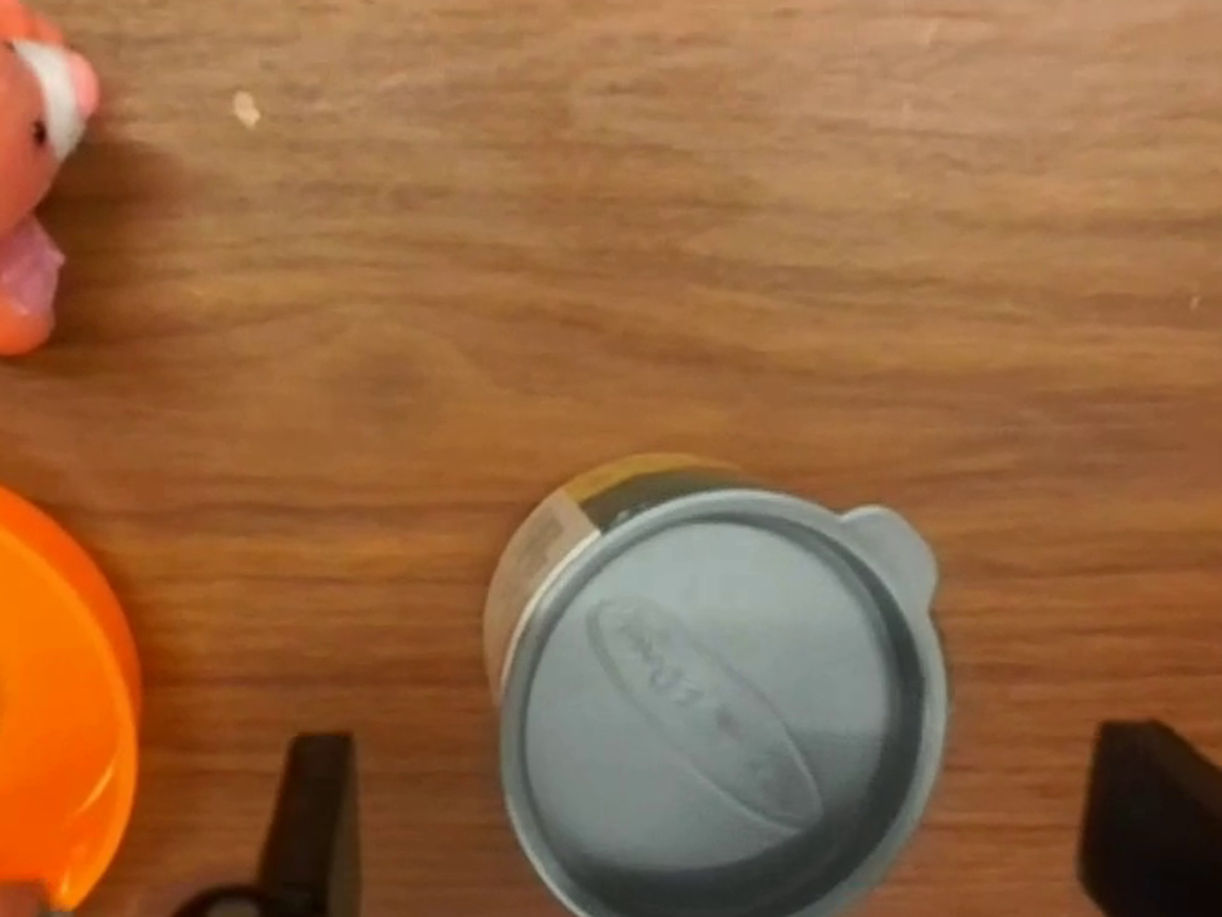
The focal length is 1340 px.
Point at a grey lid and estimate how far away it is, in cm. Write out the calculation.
Pixel: (727, 694)
Opposite edges: (503, 724), (944, 724)
Span in the image = 944 − 503 = 441 px
Physical span ≈ 6.4 cm
Depth = focal length × physical span ÷ span in the image = 1340 × 6.4 ÷ 441 = 19.4 cm
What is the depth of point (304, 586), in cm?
25.1
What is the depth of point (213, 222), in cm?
23.6
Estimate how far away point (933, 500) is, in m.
0.25
